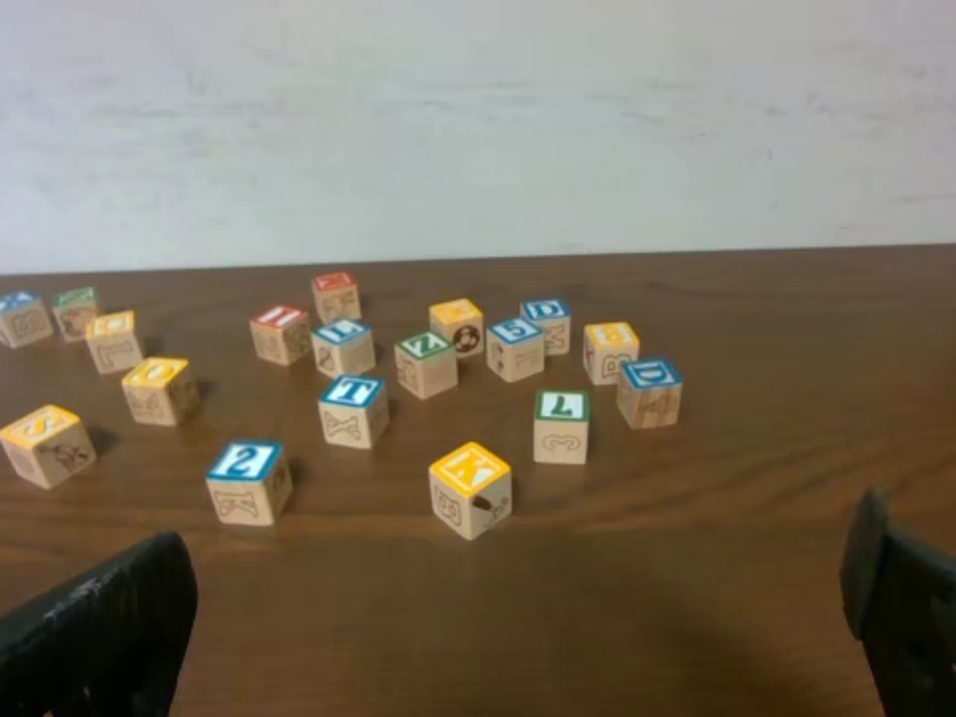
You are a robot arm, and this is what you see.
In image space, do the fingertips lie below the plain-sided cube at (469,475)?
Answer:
Yes.
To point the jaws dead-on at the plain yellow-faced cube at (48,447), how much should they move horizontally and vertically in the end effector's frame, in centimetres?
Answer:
Move 25.0 cm to the left and 11.5 cm down.
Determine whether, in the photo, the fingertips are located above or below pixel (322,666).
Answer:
The fingertips appear above pixel (322,666) in the photo.
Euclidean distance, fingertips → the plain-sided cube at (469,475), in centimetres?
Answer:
Looks like 22.1 cm.
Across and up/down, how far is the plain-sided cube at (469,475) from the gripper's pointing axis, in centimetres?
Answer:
In the gripper's own frame, pointing the fingers straight at the plain-sided cube at (469,475) calls for a shift of 2.3 cm to the left and 11.2 cm down.
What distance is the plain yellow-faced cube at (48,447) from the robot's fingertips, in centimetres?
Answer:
35.1 cm in a straight line.
